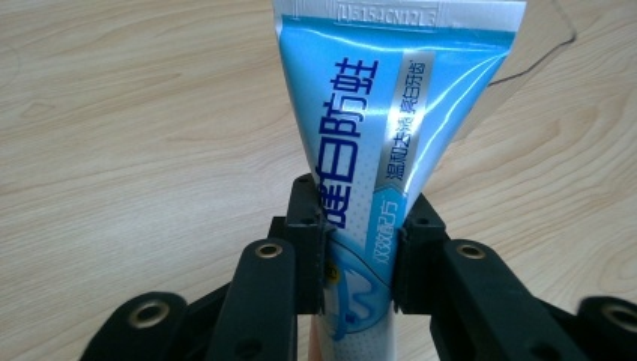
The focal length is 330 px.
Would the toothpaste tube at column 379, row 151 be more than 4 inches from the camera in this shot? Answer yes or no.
no
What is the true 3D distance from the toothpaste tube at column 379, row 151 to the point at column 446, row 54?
Between the toothpaste tube at column 379, row 151 and the point at column 446, row 54, the distance is 1.1 inches.
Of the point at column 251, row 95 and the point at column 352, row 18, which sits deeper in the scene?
When the point at column 251, row 95 and the point at column 352, row 18 are compared by camera distance, the farther is the point at column 251, row 95.
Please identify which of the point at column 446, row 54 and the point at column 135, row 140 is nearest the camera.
Depth-wise, of the point at column 446, row 54 and the point at column 135, row 140, the nearer is the point at column 446, row 54.
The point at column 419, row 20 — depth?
The depth at the point at column 419, row 20 is 3.0 inches.
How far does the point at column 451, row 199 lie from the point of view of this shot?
From where the picture was taken, the point at column 451, row 199 is about 9.8 inches away.
